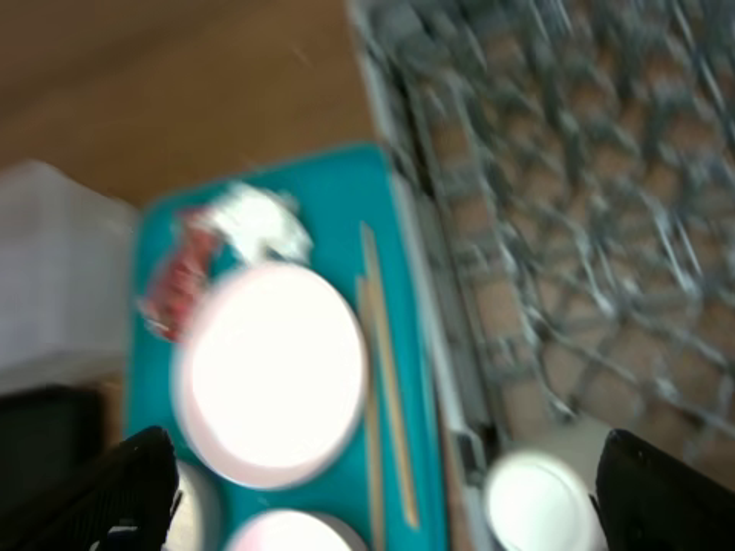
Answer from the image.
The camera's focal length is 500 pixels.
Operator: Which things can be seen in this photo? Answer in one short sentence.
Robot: There is a teal tray with round white-topped items, two thin sticks, and a crumpled red and white item, beside a grey metal rack and a whitish box.
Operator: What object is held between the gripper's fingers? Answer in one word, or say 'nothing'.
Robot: Nothing
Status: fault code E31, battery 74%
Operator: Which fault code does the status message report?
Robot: Fault code E31
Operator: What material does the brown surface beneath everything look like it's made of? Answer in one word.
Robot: Wood
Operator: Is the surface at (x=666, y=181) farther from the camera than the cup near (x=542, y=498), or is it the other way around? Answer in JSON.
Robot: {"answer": "surface at (x=666, y=181)"}
